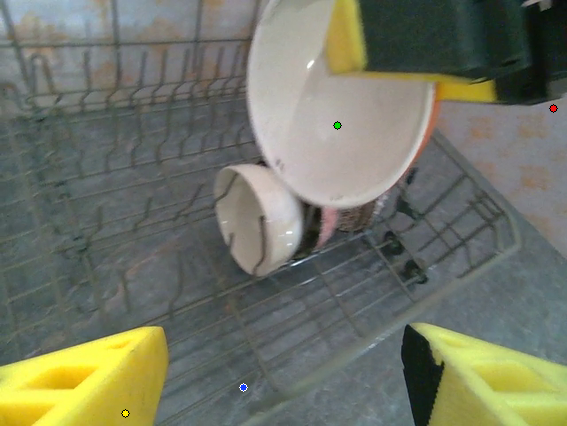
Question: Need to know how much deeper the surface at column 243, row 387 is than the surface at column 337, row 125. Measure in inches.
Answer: It's 4.9 inches deeper.

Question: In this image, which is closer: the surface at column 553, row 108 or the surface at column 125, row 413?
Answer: The surface at column 125, row 413, I think.

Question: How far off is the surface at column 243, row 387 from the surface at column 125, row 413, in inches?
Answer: It comes to 11.3 inches.

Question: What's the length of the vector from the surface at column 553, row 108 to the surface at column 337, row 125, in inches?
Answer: 23.7 inches or so.

